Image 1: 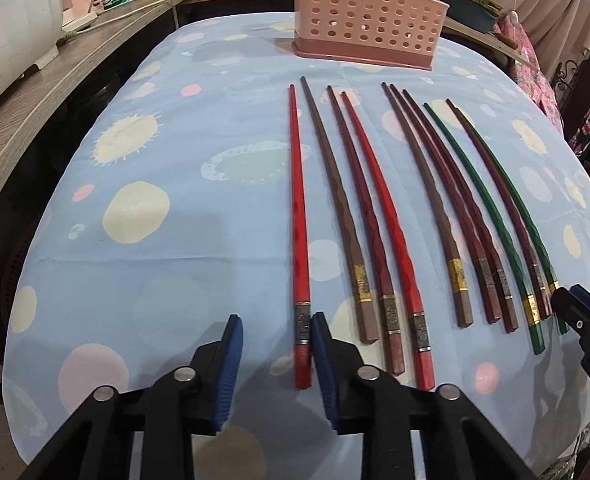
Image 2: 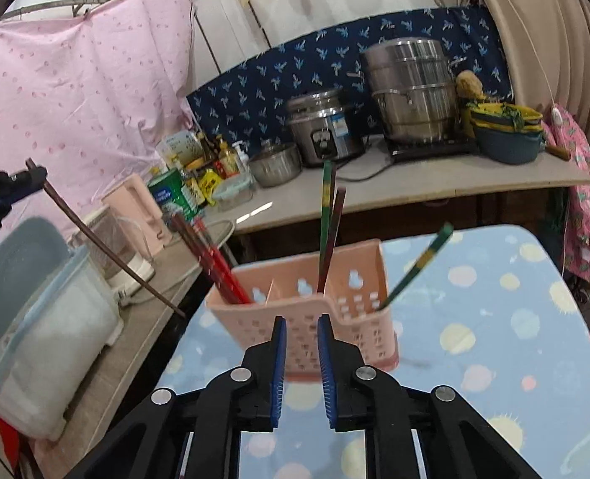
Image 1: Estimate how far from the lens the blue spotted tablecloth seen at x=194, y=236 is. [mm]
146

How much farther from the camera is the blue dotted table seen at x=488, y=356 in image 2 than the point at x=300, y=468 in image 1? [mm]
126

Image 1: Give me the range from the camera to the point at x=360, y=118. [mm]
210

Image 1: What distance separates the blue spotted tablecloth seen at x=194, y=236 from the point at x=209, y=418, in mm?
105

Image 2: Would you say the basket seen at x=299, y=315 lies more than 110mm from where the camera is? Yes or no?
yes

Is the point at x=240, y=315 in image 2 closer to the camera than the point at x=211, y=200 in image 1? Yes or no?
no

